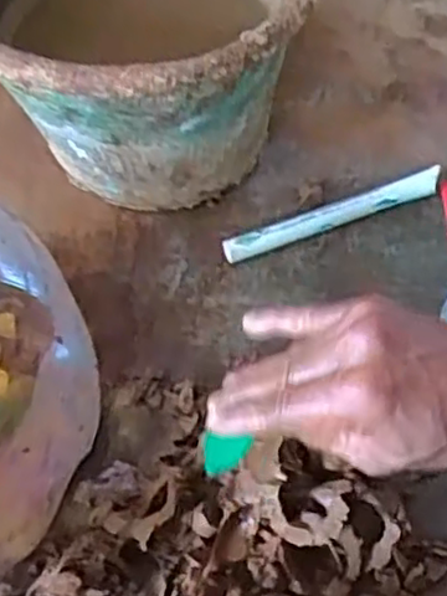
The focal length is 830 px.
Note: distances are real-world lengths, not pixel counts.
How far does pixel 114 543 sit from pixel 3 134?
1.214 ft

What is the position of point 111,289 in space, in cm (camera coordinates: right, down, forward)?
(-7.8, -0.4, 60.4)

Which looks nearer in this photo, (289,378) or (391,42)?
(289,378)

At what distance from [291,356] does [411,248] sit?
220 mm

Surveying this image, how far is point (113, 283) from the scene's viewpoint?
0.607 meters

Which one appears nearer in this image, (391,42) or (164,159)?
(164,159)

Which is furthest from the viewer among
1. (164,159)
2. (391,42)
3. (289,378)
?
(391,42)

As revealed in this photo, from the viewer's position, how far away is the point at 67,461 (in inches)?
17.52

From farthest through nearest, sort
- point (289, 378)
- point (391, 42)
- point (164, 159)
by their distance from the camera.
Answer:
point (391, 42), point (164, 159), point (289, 378)

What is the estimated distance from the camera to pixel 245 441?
1.358 ft

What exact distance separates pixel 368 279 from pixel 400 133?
139 mm

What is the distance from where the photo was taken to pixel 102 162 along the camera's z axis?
599 mm

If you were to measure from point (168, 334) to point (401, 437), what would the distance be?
0.242 meters

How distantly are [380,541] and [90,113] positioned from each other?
31.6 centimetres

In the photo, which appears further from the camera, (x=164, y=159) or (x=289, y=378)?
(x=164, y=159)

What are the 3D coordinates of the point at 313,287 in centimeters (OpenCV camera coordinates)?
(6.5, -0.7, 59.3)

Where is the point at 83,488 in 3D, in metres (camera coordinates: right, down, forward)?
(-0.083, 0.115, 0.502)

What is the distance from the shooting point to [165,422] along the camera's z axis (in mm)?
543

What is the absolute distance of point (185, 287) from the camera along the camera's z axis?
60.3 centimetres

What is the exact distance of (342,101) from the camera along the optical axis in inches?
27.46

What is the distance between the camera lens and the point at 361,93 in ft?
2.283

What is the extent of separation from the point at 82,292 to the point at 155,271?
0.053m

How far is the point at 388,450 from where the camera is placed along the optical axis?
1.277 ft
